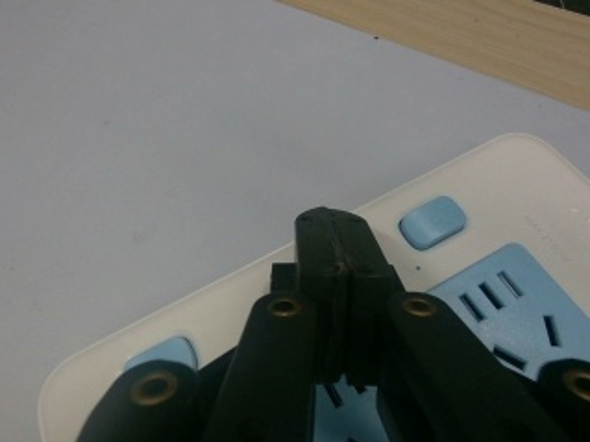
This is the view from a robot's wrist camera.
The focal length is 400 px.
A point one quarter of the way from the blue socket near column 531, row 315 toward the blue switch near column 431, row 222 lies on which side of the blue socket near column 531, row 315, right or left? left
On the horizontal interval spanning the centers of the blue switch near column 431, row 222 and the power strip near column 550, row 211, which end, right or left, is the power strip near column 550, row 211 at? right
If this photo were cut into a left photo and a right photo, which one, right or left, would the blue socket near column 531, row 315 mostly be missing from? left
Is more or less of the power strip near column 550, row 211 found on the photo's left half than on its right half? less
